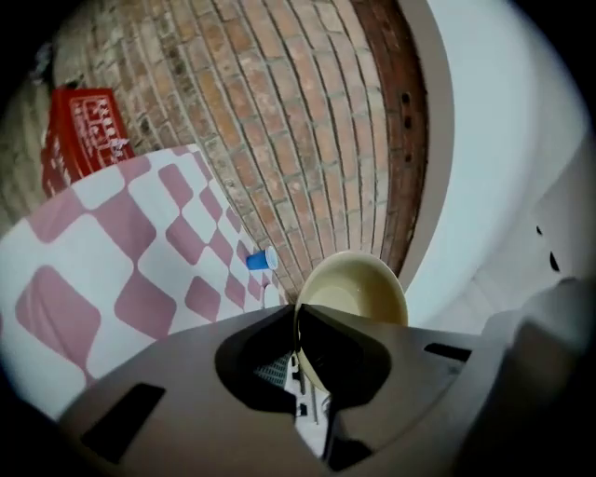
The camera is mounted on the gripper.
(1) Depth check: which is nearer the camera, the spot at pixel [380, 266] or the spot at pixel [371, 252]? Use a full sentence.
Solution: Of the spot at pixel [380, 266] and the spot at pixel [371, 252], the camera is closer to the spot at pixel [380, 266].
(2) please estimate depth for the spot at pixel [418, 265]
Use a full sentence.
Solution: In this image, the depth of the spot at pixel [418, 265] is roughly 55.3 cm.
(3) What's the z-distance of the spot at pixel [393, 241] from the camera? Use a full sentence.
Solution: The distance from the camera to the spot at pixel [393, 241] is 62.8 cm.
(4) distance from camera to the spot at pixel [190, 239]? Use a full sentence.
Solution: The range from the camera to the spot at pixel [190, 239] is 23.6 cm.
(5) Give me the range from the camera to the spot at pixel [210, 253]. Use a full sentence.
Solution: The spot at pixel [210, 253] has a depth from the camera of 28.6 cm.
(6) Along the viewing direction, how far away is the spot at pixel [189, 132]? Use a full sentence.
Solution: The camera is separated from the spot at pixel [189, 132] by 28.0 cm.
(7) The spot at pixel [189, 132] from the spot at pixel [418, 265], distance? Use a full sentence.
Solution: The 3D distance between the spot at pixel [189, 132] and the spot at pixel [418, 265] comes to 101.8 cm.
